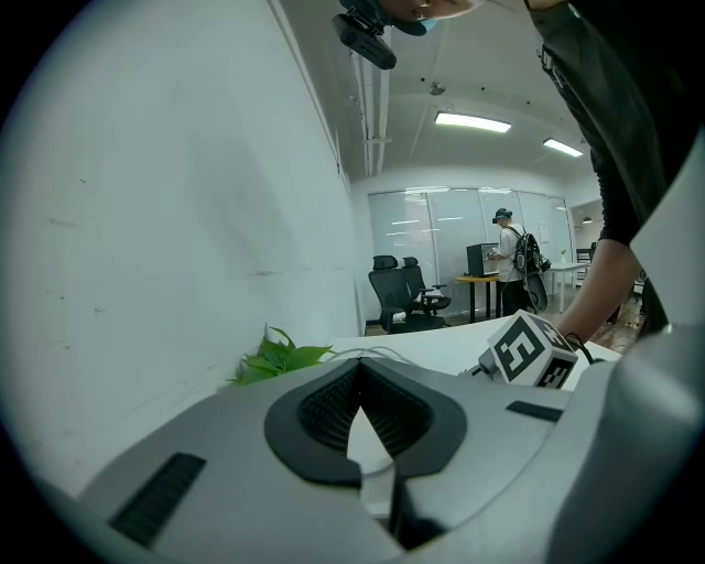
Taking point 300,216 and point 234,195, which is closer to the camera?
point 234,195

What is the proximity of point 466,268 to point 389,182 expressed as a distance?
2.145m

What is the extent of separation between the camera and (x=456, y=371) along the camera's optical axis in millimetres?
382

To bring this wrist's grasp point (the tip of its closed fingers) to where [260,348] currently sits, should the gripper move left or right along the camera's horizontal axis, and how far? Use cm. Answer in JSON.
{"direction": "left", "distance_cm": 19.6}

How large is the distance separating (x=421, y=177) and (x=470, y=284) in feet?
7.034

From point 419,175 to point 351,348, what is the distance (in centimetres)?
326.1

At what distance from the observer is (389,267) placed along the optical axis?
198.3 centimetres

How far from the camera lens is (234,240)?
0.265 meters

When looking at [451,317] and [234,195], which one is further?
[451,317]

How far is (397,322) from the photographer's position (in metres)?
1.747

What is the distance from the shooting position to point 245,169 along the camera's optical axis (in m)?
0.285

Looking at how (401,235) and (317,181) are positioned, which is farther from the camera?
(401,235)

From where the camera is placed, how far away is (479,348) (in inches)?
18.48

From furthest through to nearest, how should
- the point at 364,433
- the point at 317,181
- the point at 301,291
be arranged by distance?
1. the point at 317,181
2. the point at 301,291
3. the point at 364,433

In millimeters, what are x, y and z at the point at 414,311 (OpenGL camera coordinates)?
(927, -463, -2438)

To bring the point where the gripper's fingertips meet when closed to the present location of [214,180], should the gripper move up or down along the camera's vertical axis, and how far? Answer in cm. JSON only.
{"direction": "up", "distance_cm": 22.8}

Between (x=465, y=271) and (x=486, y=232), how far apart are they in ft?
2.931

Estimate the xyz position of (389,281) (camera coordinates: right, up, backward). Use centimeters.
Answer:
(40.8, -0.4, -189.9)

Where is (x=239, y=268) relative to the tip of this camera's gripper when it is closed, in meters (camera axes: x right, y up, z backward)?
(-0.224, 0.078, -0.167)

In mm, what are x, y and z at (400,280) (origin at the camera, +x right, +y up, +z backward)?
(564, 9, -1985)

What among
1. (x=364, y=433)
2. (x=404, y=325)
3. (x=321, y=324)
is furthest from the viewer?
(x=404, y=325)

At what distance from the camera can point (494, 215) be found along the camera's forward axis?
101.67 inches

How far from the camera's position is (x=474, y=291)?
2563 millimetres

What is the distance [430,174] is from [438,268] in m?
1.779

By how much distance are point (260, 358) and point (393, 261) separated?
1918mm

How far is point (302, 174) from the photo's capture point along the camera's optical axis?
617 mm

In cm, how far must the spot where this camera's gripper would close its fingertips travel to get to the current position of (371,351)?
49.8
